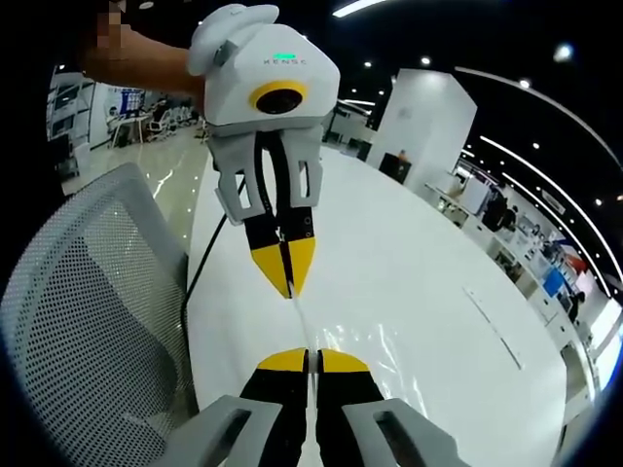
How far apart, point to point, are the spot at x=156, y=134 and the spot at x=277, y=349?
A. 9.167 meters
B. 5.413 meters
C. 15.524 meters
B.
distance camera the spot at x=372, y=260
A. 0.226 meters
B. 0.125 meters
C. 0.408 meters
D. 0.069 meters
C.
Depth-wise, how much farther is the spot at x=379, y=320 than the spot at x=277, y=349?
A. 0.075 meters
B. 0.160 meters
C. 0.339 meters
A.
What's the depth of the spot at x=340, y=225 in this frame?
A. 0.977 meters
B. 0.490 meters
B.
